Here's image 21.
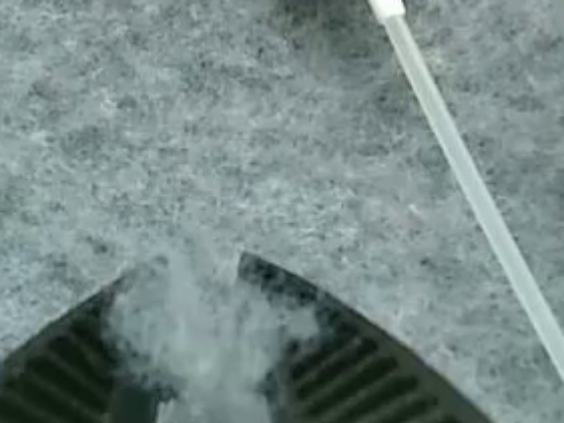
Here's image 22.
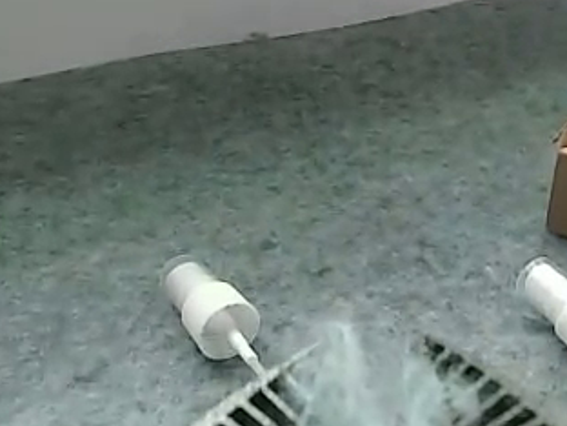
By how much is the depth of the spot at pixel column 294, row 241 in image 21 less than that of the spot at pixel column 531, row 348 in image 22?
147 mm
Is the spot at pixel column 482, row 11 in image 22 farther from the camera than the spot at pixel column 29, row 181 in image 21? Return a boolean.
true
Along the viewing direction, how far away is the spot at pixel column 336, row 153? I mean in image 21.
139 mm
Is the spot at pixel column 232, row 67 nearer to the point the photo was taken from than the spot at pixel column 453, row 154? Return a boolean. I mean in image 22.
false
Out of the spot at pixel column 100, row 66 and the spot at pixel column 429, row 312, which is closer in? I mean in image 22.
the spot at pixel column 429, row 312
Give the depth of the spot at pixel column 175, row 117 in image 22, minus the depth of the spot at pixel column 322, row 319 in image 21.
310 mm
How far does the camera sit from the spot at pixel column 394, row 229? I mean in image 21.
139 mm
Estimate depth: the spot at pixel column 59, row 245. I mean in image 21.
138 mm
